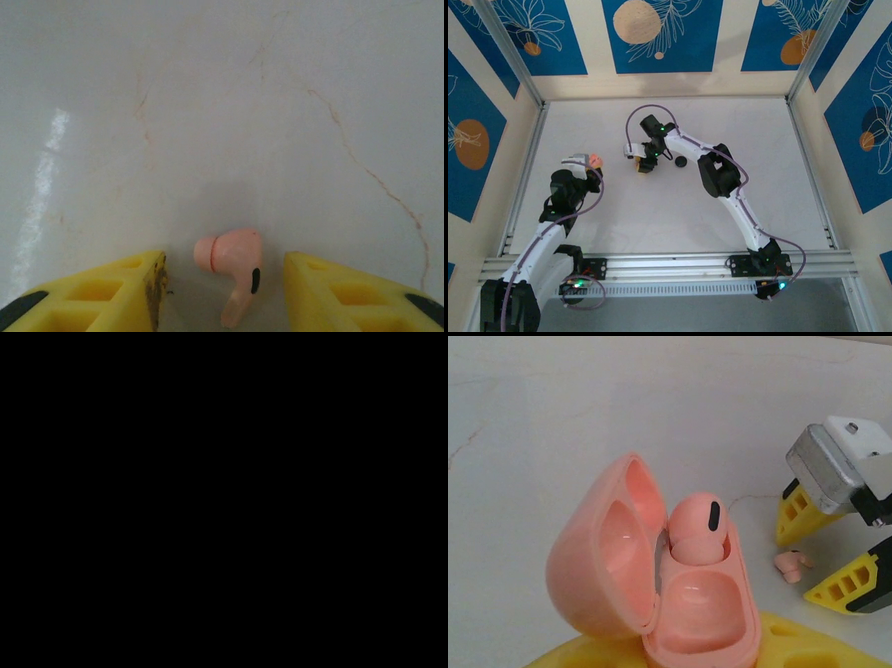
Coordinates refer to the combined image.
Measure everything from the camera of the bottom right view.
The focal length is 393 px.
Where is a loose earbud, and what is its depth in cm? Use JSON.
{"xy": [790, 565], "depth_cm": 27.2}
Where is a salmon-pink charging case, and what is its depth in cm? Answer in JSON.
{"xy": [699, 650], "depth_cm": 6.9}
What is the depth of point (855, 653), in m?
0.068
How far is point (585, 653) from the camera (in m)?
0.071
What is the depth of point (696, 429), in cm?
36.3
